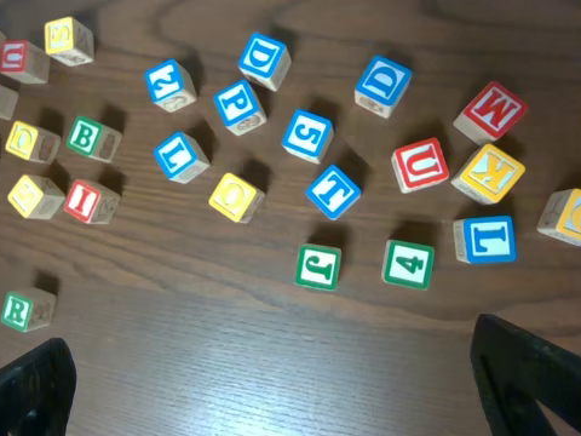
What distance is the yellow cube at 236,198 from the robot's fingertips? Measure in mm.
Close to 218 millimetres.
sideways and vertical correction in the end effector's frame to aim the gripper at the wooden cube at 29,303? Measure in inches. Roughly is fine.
Move 8 inches left and 6 inches down.
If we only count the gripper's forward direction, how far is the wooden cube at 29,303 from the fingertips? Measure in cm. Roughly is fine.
Estimated 21 centimetres.
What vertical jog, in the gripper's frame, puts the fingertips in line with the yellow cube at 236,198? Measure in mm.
It's 43 millimetres down.
